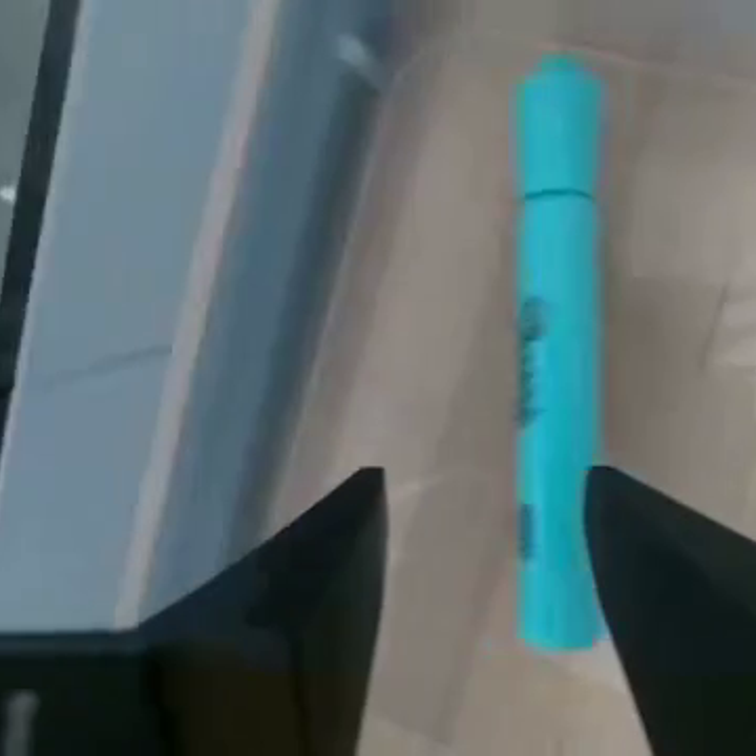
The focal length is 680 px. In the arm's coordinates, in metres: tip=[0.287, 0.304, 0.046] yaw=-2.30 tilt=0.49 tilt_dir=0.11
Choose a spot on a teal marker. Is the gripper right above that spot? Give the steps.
Teal marker: at (551, 360)
Spot straight below the gripper: (515, 487)
Error right in the image ≈ 0.006 m
Error up in the image ≈ 0.023 m
Image right, in the arm's axes = (cos(yaw), sin(yaw)) = (cos(-2.30), sin(-2.30)) = (-0.666, -0.746)
Image up, in the arm's axes = (-sin(yaw), cos(yaw)) = (0.746, -0.666)
Move = error right × image right + error up × image up = 0.006 × (-0.666, -0.746) + 0.023 × (0.746, -0.666) = (0.013, -0.020) m
New position = tip + move = (0.287, 0.304) + (0.013, -0.020) = (0.300, 0.284) m
Distance to move = √(0.013² + (-0.020)²) = 0.024 m
Lined up (within 0.02 m)? 0.024 ≥ 0.02, so no
